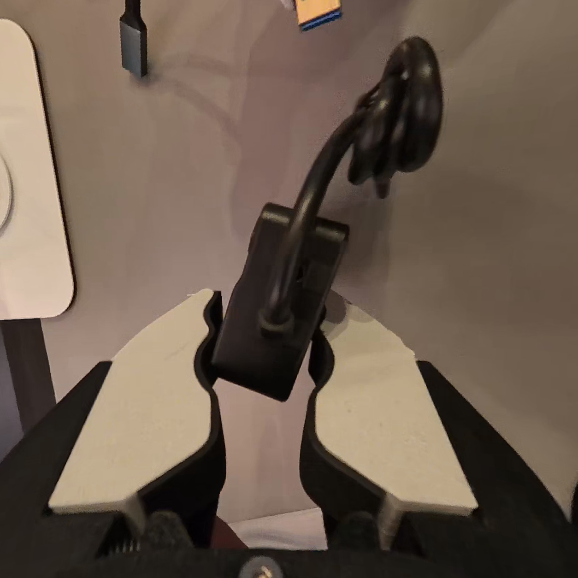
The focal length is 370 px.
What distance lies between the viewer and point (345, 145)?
0.299 ft

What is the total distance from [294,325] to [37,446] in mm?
59

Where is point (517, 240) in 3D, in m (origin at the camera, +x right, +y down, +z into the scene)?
(0.131, -0.026, 0.230)

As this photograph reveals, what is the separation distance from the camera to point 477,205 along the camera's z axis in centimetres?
23.3

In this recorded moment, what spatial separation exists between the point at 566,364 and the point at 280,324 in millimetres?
220

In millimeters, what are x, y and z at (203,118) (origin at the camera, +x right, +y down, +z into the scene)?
(-60, -115, 263)

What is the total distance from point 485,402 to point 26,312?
365 mm

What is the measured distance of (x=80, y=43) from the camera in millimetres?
277

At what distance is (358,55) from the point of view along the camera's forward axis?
23.9cm

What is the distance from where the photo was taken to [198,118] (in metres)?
0.26

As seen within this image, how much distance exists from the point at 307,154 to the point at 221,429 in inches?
8.37

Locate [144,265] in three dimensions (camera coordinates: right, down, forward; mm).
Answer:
(-113, -17, 283)

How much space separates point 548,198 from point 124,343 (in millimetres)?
304

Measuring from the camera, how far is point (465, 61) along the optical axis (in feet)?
0.75

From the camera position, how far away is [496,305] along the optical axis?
9.23 inches

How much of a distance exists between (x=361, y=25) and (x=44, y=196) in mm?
256

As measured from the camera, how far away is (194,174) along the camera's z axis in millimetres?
267

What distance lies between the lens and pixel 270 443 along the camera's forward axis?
0.899 feet
